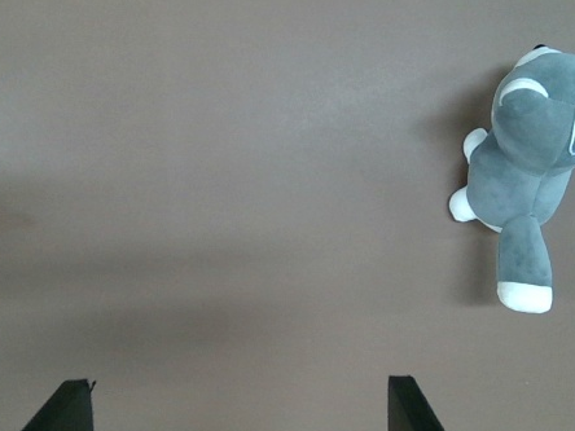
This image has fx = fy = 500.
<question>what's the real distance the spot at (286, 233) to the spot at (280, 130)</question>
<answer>12.6 centimeters</answer>
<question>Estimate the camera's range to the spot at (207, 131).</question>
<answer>60.1 centimeters</answer>
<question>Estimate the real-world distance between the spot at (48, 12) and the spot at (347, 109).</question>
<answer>37.7 centimeters</answer>
